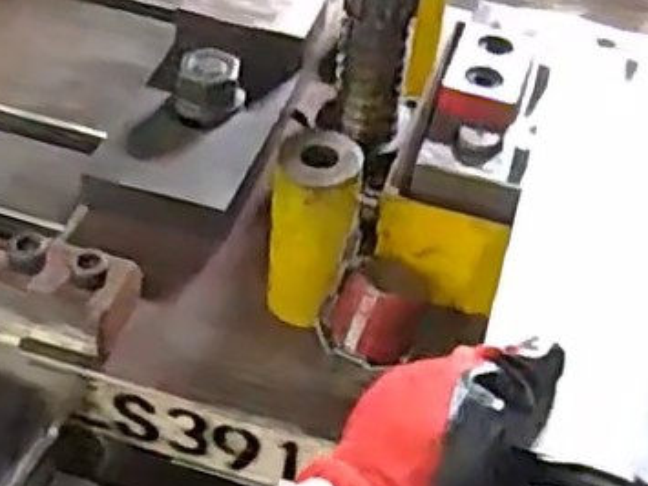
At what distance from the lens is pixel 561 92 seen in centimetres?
56.9

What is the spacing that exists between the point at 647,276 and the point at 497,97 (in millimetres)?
120

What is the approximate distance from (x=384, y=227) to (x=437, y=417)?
18.8 centimetres

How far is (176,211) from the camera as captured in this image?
0.595 m

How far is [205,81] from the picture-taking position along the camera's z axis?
0.619 m

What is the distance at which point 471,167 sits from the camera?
524 millimetres

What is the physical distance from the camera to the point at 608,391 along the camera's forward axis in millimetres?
435

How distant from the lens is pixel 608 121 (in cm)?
56.0

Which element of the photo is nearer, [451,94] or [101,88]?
[451,94]

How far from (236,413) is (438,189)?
14.4cm

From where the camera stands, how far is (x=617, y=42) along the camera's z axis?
2.000ft

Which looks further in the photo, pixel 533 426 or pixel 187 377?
pixel 187 377

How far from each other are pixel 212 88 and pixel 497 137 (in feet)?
0.570

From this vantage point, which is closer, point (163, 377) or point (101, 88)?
point (163, 377)

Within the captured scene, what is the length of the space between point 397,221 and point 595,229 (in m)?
0.098

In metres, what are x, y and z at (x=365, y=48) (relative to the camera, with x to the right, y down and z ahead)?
(0.022, -0.099, 0.568)

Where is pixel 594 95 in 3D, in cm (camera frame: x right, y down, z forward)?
(14.0, -7.6, 57.1)

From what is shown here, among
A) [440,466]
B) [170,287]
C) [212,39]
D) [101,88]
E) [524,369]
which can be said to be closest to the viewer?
[440,466]

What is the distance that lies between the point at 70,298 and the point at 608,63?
0.303 m

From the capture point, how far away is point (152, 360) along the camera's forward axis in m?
0.557

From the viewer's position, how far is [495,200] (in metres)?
0.515

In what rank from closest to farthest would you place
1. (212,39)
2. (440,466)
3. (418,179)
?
(440,466), (418,179), (212,39)

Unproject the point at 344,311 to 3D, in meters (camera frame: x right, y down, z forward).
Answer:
(0.010, 0.032, 0.532)
